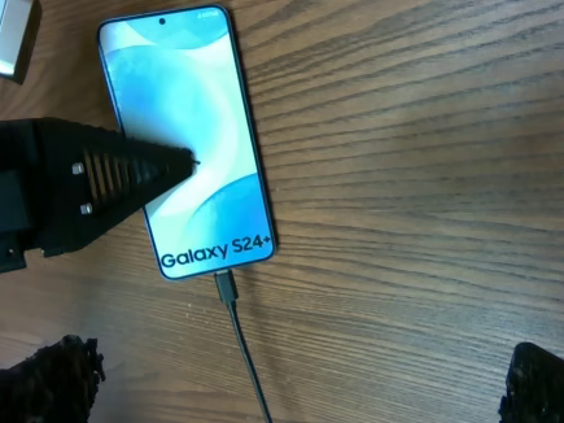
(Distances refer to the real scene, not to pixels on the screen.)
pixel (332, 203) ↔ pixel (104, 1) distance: 21 cm
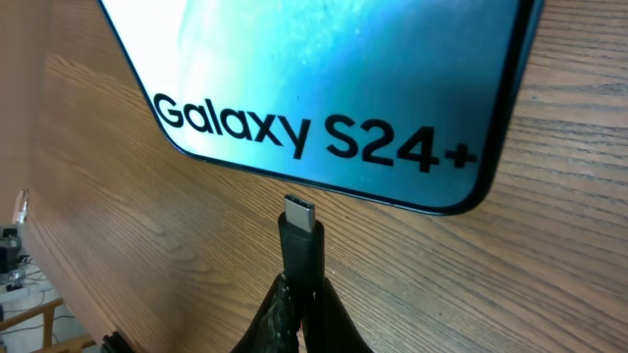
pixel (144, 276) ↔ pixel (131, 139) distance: 19 cm
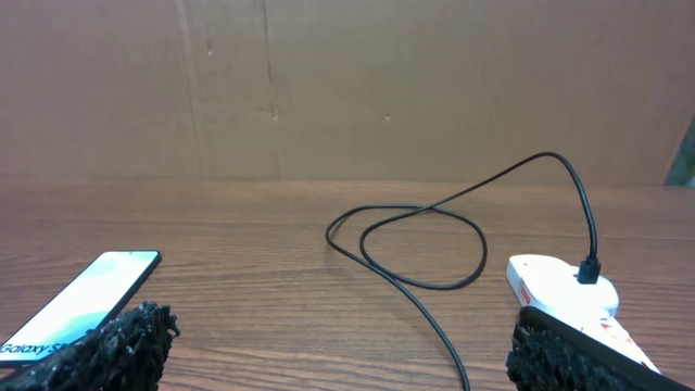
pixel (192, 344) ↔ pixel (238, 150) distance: 39 cm
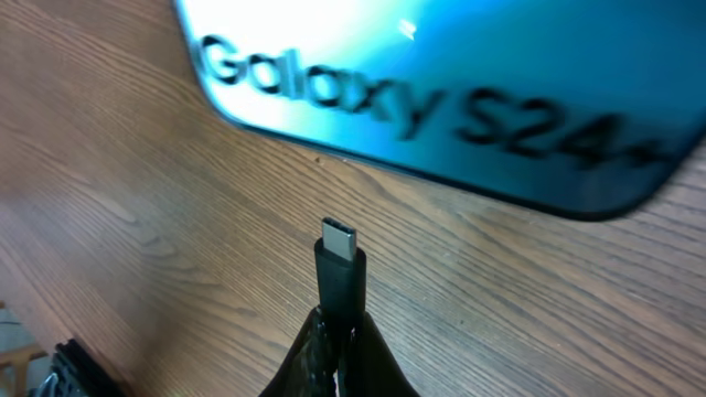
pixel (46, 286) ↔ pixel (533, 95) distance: 63 cm
